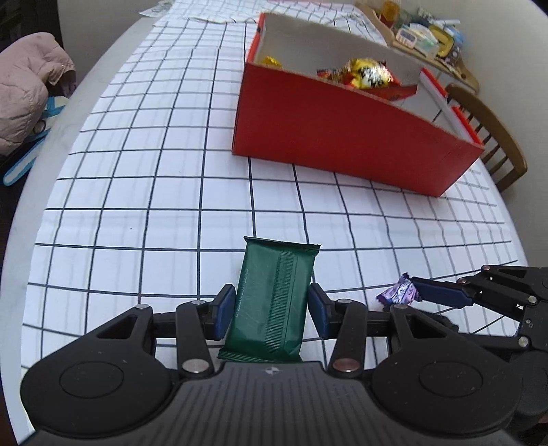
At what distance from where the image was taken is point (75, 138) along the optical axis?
23.3 cm

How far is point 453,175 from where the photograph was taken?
0.26 m

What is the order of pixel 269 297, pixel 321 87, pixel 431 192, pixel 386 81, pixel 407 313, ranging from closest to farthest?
pixel 407 313, pixel 269 297, pixel 321 87, pixel 386 81, pixel 431 192

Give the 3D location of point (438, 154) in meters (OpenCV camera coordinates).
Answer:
(0.183, -0.081, 0.229)

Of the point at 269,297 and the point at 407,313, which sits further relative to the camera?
the point at 269,297

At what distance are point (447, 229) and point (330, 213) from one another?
0.18 m

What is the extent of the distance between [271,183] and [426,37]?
1016 mm

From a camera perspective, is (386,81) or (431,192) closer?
(386,81)

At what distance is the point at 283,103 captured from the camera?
20.0 cm

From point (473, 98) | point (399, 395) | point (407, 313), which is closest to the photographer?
point (399, 395)

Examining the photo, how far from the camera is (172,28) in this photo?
421mm

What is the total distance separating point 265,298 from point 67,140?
0.996 ft

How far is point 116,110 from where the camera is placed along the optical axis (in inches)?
10.50

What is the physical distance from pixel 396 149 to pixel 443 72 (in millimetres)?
953

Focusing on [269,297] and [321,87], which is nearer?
[269,297]

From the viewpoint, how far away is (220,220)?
0.22m

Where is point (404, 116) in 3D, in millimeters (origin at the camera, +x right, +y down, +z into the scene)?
(120, -101, 193)

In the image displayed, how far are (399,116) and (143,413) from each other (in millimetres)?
252

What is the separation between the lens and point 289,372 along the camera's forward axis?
0.06 metres

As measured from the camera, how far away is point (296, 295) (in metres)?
0.15

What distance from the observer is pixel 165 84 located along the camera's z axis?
1.012 ft

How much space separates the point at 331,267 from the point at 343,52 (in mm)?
331

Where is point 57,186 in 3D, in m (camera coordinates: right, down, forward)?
(-0.229, -0.045, 0.200)
